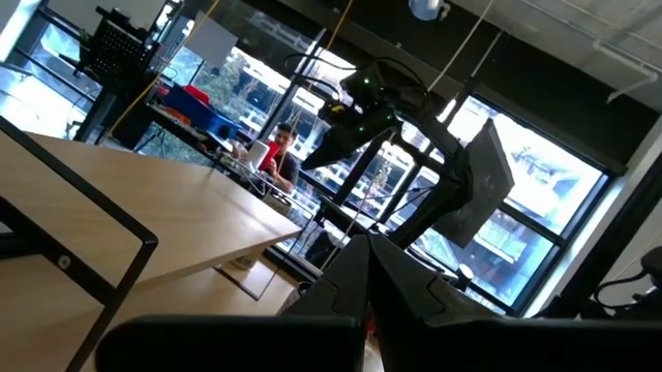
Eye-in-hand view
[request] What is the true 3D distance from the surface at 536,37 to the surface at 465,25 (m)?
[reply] Somewhere around 0.676 metres.
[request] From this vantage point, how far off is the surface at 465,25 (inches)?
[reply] Maybe 134.9 inches.
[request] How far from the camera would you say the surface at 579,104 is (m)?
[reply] Looks like 3.351 metres.
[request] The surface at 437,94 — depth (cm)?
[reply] Its depth is about 347.0 centimetres.
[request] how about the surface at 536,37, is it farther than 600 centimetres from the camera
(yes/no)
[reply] no
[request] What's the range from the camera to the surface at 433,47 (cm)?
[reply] Depth: 346.1 centimetres.
